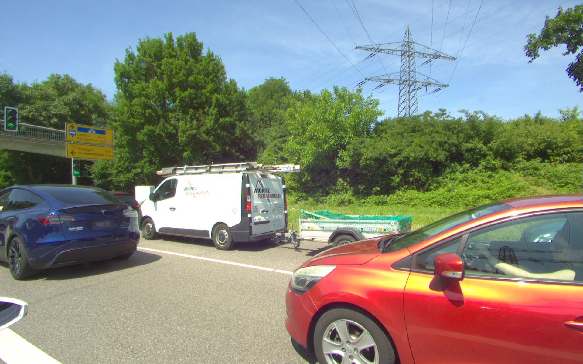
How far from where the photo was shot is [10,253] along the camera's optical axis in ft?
17.0

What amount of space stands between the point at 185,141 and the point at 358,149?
1257 centimetres

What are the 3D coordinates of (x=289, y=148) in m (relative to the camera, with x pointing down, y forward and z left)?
(-2.48, 19.76, 0.16)

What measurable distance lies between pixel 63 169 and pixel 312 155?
38.5 m

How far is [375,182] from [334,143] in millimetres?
4113

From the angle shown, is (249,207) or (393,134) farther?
(393,134)

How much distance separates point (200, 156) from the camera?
23.5 metres

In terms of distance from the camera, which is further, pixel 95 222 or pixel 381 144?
pixel 381 144

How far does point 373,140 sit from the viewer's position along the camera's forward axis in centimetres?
1915

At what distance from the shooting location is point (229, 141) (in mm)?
23974

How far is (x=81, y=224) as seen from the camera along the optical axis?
16.9 feet

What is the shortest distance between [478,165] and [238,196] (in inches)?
642

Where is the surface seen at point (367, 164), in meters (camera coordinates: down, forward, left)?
(-1.30, 17.71, -4.51)

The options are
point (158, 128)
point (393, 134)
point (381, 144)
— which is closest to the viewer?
point (381, 144)

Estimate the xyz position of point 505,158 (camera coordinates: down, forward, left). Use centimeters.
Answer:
(-164, 1765, -1266)

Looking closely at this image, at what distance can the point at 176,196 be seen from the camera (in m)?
8.42

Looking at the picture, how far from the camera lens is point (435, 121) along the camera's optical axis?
59.3 ft

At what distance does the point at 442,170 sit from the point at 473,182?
6.81ft

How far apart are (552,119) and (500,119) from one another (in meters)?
6.14

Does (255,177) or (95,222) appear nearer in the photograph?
(95,222)

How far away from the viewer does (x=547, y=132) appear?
59.1ft

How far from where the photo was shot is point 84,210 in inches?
203

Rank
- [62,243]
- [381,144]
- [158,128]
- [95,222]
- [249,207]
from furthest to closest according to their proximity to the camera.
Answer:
[158,128], [381,144], [249,207], [95,222], [62,243]
